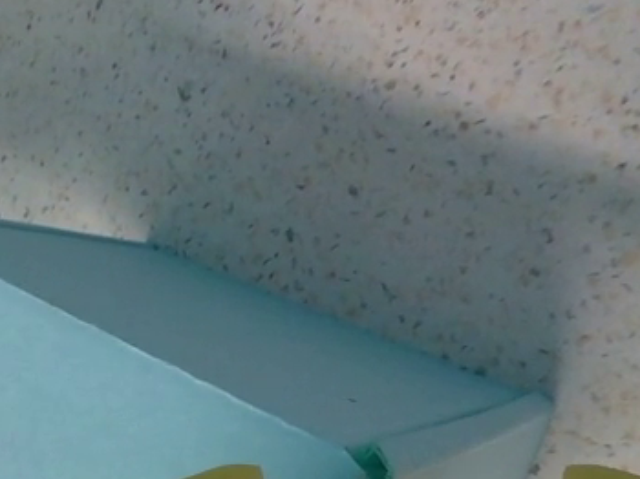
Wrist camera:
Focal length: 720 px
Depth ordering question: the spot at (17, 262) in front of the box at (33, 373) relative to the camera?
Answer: No
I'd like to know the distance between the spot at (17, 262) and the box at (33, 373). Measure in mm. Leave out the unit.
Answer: 44
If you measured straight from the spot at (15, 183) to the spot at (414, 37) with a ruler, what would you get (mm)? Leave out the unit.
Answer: 184
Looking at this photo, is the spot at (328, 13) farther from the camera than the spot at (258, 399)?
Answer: Yes
